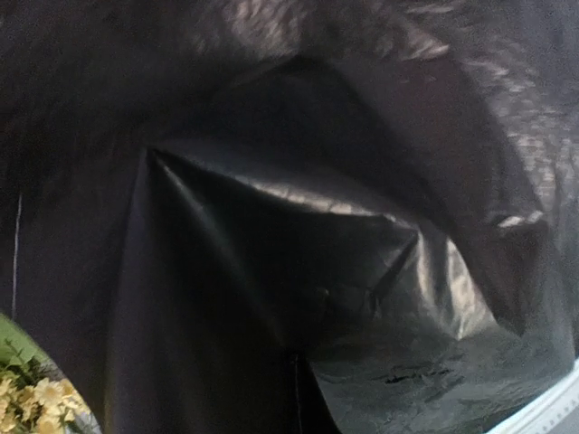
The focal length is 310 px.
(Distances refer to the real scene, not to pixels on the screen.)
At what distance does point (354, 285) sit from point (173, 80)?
12.5cm

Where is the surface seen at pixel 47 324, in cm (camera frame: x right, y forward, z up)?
(-14.8, 14.2, -6.9)

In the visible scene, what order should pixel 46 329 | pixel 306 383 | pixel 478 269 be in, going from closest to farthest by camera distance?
pixel 306 383, pixel 478 269, pixel 46 329

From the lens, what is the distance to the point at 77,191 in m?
0.143

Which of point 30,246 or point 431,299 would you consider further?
point 30,246

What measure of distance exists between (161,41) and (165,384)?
0.523 feet

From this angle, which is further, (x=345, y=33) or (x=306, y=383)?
(x=345, y=33)

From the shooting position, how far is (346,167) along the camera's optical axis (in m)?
0.127

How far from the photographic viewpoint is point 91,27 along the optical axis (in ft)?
0.417

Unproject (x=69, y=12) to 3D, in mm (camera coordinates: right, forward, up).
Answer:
(-129, 124, 119)

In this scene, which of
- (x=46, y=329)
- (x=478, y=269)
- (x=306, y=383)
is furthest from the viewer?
(x=46, y=329)

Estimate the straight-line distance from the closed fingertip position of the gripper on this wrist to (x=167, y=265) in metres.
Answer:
0.066

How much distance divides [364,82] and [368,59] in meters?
0.013

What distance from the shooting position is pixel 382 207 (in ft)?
0.401

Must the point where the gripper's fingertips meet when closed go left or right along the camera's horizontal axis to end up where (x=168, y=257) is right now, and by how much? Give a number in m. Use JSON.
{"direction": "left", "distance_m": 0.051}

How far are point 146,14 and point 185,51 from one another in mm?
36

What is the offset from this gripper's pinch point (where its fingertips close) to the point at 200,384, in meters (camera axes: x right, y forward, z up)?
(-0.035, 0.015, -0.018)

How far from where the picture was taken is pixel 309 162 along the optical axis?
0.426ft

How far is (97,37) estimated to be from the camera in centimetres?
12.8

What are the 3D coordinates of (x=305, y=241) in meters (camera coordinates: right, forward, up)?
(0.008, 0.125, -0.012)

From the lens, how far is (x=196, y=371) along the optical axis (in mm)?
110

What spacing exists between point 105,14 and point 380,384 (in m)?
0.243

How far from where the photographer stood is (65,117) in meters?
0.134

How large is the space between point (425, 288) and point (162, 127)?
139 millimetres

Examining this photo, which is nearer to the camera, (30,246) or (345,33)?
(345,33)

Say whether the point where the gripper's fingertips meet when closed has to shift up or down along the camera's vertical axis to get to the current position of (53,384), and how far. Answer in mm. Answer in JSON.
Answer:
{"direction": "down", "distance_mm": 80}

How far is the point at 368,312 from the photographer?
0.415 ft
